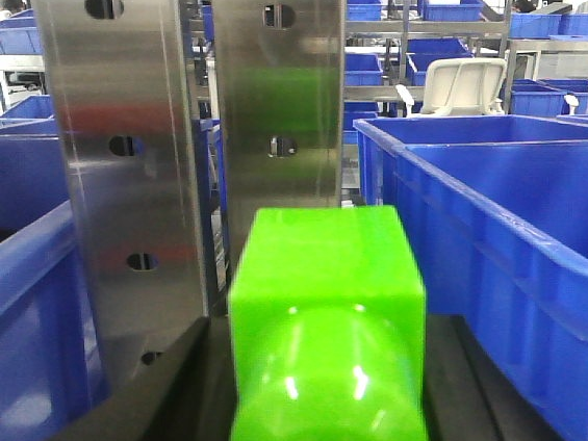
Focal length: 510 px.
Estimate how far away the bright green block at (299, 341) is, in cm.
8.8
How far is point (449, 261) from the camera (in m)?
0.382
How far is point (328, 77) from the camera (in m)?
0.193
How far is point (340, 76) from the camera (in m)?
0.194
